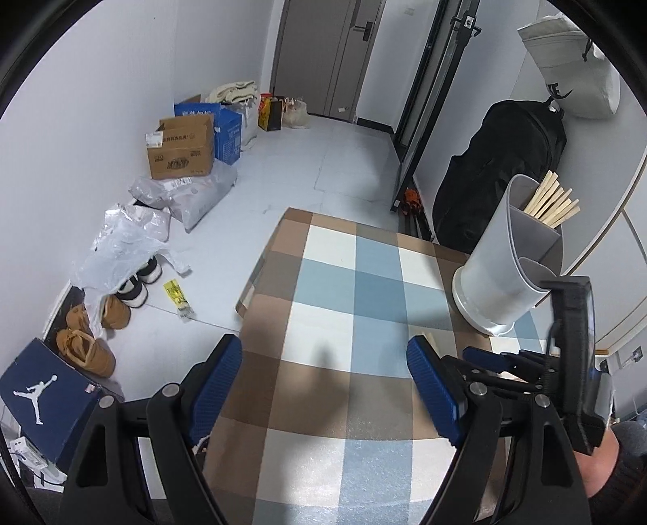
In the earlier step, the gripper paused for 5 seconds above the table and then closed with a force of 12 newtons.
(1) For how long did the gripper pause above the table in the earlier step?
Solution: The gripper paused for 5 seconds.
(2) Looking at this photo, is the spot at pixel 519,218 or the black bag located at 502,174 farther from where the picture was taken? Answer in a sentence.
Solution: The black bag located at 502,174 is more distant.
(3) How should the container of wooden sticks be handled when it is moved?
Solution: It should be gripped firmly around its outer wall and kept level so that the sticks do not fall out.
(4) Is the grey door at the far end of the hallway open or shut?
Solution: It is shut.
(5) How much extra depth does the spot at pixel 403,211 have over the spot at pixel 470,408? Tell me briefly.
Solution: Around 105.8 cm deeper.
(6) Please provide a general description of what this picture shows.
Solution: The picture shows a robotic or hand-held gripper with blue-padded fingers above a table with a checked covering, on which a holder of wooden sticks stands, with shoes, boxes and bags along the wall of an entrance hallway behind it.
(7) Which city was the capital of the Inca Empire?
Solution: The capital of the Inca Empire was Cusco.
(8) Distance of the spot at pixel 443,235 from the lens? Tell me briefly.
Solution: Somewhere near 59.4 cm.
